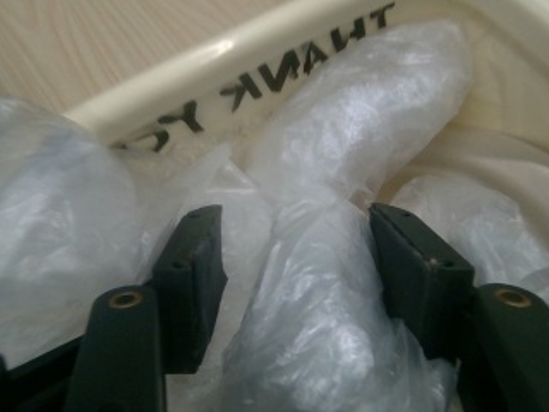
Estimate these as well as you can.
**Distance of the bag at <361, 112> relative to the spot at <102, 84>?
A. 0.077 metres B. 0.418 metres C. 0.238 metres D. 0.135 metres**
C.

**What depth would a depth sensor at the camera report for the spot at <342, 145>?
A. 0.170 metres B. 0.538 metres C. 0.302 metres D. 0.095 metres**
D.

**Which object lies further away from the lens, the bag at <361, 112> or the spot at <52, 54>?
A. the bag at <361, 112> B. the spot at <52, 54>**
B.

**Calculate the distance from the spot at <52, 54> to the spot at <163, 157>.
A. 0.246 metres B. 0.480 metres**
A.

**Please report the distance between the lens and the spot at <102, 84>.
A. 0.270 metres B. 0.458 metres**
A.

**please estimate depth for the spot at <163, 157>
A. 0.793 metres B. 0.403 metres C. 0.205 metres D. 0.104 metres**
D.

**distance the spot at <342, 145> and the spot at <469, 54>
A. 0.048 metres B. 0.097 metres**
A.

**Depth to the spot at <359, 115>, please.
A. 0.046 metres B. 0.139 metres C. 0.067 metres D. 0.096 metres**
D.

